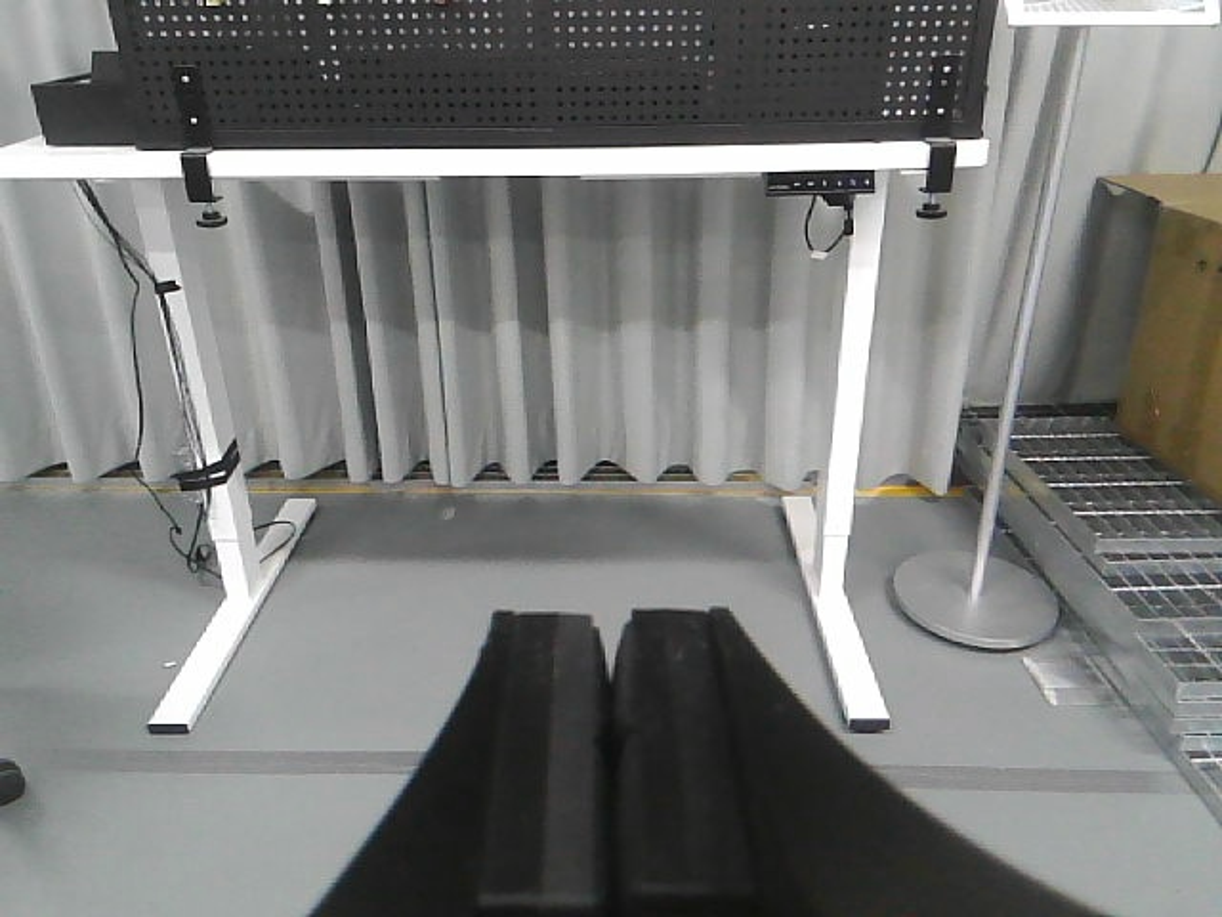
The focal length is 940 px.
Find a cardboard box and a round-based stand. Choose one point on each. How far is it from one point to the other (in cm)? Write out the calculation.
Cardboard box: pixel (1169, 325), depth ~ 170.5 cm
Round-based stand: pixel (974, 598), depth ~ 166.4 cm
Difference in the image plane ~ 60.5 cm
Depth difference = 170.5 - 166.4 = 4.1 cm
Total distance = sqrt(difference in the image plane**2 + depth difference**2) = sqrt(60.5**2 + 4.1**2) = 60.6 cm
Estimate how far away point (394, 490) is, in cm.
210.5
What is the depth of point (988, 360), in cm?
210.9
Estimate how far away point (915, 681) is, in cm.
149.8
